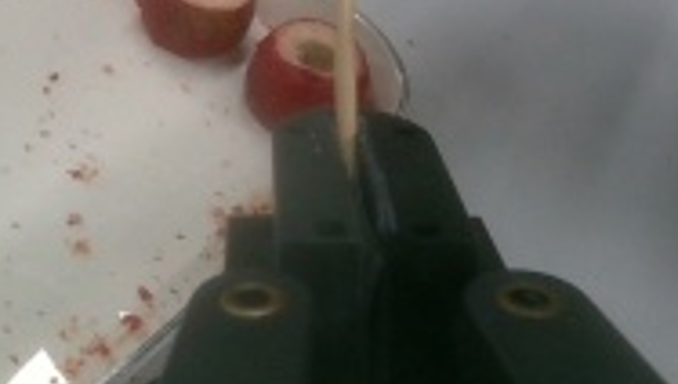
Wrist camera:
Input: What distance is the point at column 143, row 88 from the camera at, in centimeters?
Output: 18.6 cm
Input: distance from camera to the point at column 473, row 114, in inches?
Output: 9.0 in
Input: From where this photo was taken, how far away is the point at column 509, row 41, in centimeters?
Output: 25.9 cm
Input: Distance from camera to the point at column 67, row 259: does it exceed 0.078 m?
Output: Yes
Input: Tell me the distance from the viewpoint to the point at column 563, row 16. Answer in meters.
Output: 0.280 m
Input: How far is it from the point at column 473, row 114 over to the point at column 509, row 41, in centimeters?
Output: 4.3 cm
